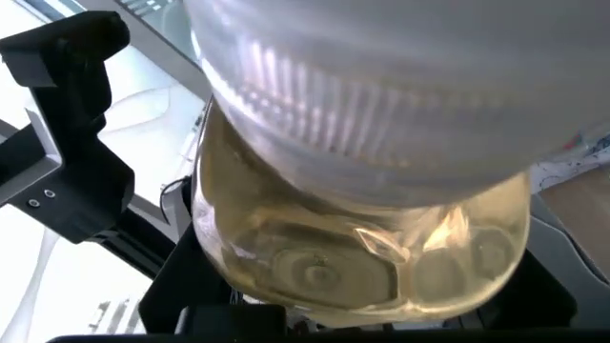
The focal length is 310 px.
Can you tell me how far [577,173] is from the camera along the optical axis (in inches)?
19.19

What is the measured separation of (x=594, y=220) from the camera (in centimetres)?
45.5

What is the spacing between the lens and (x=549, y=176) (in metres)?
0.50

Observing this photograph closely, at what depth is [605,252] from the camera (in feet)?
1.40

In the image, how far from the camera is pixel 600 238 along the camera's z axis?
43.8 cm
